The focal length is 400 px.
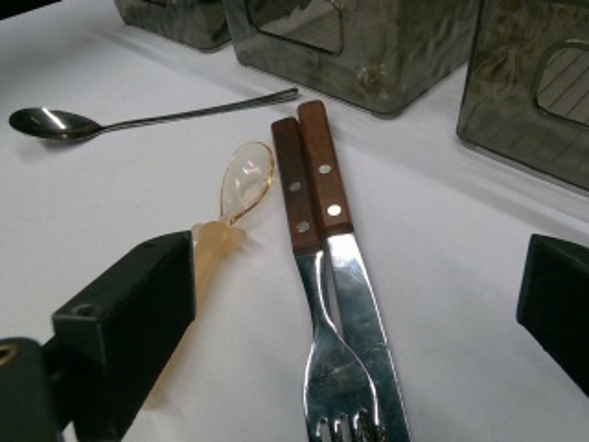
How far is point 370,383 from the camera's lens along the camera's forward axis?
0.130 metres

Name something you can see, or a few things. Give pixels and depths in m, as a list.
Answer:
- metal spoon (45, 122): 0.269 m
- amber plastic spoon (243, 181): 0.213 m
- wooden-handled fork (299, 201): 0.184 m

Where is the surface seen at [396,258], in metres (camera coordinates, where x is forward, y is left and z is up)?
(0.165, -0.043, -0.016)

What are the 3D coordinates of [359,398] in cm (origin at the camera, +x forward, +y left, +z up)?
(12.8, -2.1, -5.7)

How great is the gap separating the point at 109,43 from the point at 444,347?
39.6cm

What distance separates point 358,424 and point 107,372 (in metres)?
0.085

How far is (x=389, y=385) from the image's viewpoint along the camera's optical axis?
0.129 m

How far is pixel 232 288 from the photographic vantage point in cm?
16.8

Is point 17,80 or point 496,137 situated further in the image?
point 17,80

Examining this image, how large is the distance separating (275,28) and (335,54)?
0.054 m

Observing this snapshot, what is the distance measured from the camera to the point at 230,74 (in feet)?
0.990

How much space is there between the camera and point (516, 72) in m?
0.165

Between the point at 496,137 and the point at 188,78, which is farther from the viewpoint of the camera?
the point at 188,78

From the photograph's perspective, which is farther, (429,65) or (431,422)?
(429,65)

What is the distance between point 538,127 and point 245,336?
15.3 centimetres

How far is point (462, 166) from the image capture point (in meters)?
0.195

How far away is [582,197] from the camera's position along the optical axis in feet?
0.556

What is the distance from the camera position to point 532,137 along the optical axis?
0.175 metres
